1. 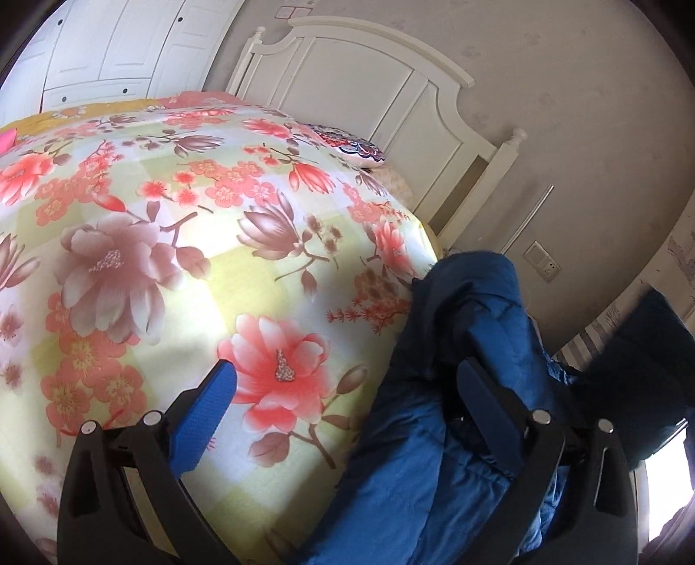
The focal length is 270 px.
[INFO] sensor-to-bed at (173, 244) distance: 124 mm.
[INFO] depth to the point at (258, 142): 241 mm.
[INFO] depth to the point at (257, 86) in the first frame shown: 1083 mm.
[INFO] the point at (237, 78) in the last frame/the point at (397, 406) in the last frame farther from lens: The point at (237, 78) in the last frame.
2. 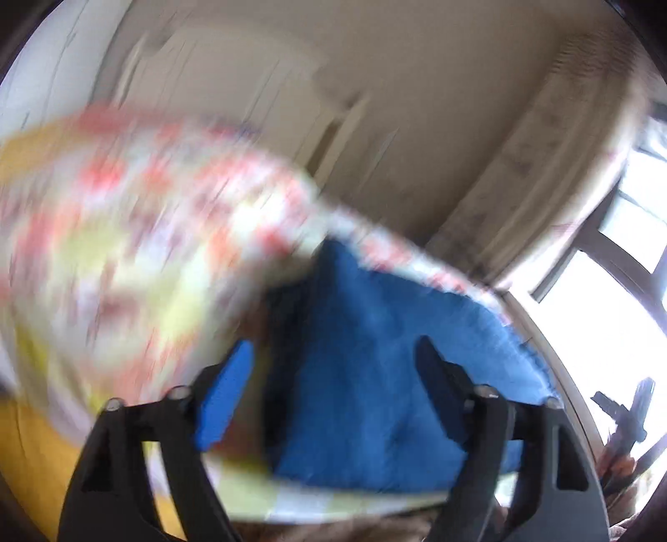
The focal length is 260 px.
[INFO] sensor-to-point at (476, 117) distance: 1042 mm.
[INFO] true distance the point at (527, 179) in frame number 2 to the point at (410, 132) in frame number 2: 629 mm.
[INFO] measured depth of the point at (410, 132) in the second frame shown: 1125 mm.
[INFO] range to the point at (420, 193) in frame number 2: 1306 mm.
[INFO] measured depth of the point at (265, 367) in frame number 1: 140 mm.
